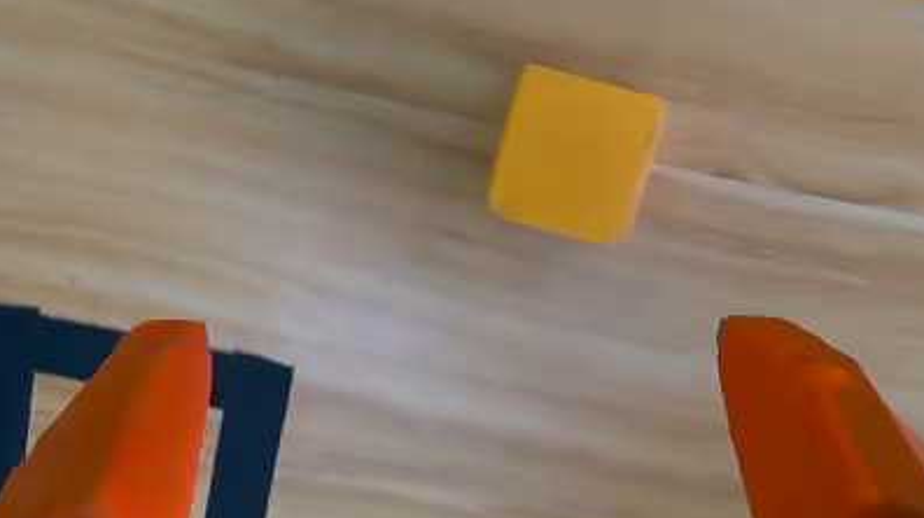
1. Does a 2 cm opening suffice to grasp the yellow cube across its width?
no
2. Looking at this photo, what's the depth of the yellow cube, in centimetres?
roughly 23.4 cm
